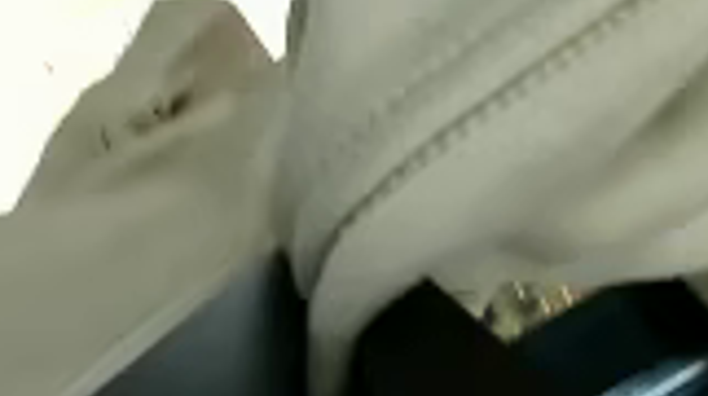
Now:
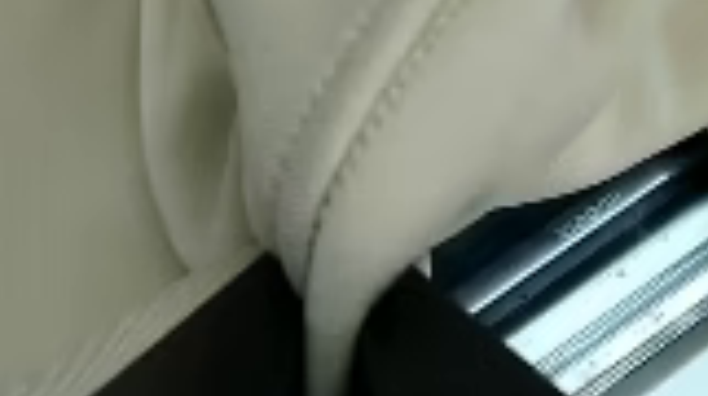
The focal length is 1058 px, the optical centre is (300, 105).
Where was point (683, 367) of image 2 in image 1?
out of view
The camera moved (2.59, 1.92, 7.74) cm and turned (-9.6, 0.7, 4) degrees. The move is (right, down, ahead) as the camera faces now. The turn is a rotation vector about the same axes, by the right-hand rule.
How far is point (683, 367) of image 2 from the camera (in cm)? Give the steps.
Same point in image 1: out of view, so can't triangulate
Depth by eye ~ 37.4 cm
